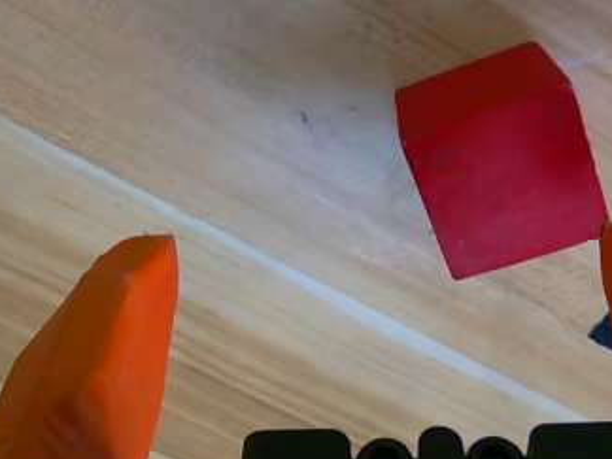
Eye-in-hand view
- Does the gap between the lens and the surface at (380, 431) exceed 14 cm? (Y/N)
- Y
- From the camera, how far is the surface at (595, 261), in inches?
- The depth is 8.7 in.
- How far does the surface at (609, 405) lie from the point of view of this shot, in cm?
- That's 24.6 cm.
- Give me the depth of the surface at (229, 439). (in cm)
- 26.3 cm from the camera.
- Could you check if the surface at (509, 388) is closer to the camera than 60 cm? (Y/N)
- Y
